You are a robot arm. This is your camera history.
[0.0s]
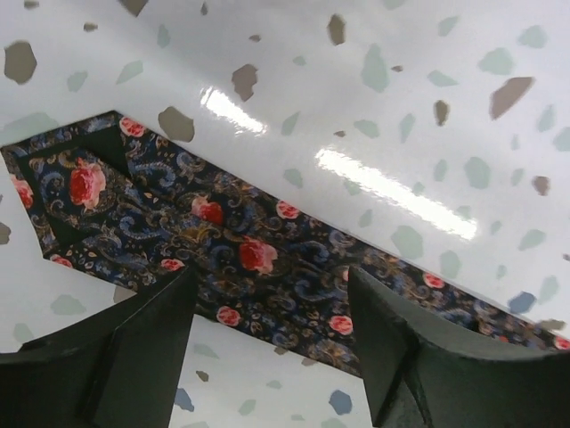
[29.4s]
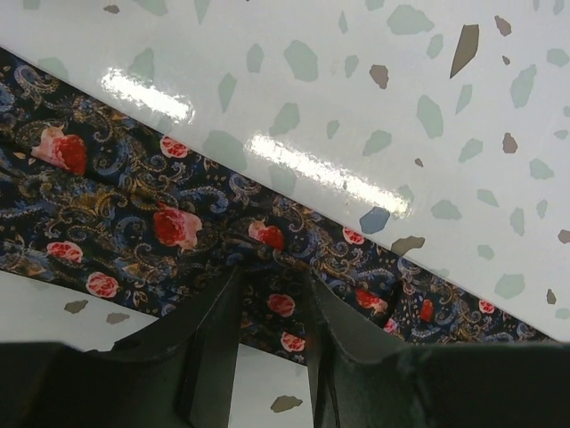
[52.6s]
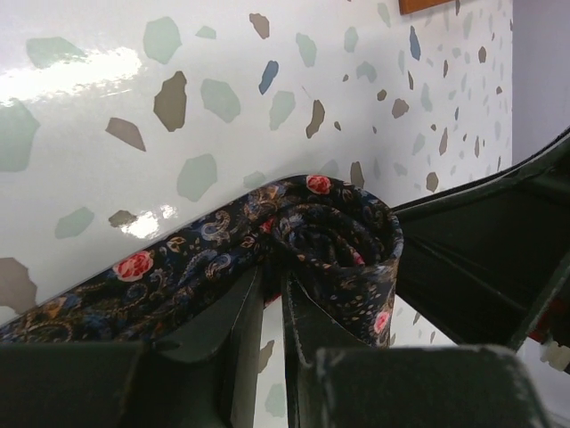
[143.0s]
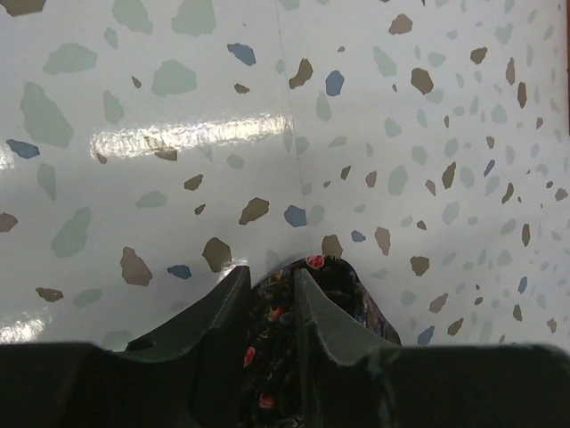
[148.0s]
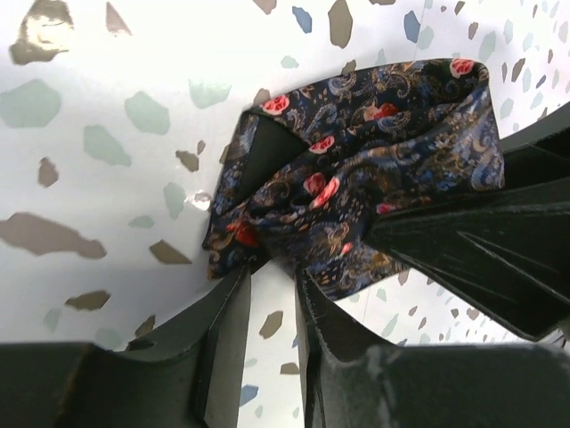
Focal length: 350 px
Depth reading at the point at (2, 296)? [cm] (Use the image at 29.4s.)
13.2
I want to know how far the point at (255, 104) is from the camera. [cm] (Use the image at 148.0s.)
13.8
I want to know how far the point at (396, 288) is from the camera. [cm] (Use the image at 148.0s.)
23.8
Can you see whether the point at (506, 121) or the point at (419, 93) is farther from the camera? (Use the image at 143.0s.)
point at (506, 121)
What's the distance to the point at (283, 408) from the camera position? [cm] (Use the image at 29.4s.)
16.6
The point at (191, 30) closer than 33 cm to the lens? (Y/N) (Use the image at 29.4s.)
Y.
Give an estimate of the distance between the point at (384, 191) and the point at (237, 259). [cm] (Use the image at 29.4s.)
7.4
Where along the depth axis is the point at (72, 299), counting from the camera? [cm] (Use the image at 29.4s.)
13.8
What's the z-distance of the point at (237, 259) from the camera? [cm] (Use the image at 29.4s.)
14.8
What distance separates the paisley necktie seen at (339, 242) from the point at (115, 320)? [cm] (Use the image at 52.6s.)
9.3
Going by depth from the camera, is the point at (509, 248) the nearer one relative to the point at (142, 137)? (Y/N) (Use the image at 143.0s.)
N.
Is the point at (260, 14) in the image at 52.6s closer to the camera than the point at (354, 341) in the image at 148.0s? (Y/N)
N.
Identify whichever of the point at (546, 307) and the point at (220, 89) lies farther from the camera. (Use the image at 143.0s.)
point at (546, 307)
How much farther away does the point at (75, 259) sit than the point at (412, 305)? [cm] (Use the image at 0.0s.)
6.9
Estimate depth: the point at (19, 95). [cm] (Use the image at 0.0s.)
16.1
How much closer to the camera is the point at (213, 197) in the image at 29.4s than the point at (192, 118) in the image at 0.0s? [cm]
2.4
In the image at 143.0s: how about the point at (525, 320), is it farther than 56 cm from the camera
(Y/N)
N.
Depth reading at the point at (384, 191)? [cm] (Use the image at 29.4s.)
16.1
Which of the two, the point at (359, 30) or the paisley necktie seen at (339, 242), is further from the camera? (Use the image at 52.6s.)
point at (359, 30)
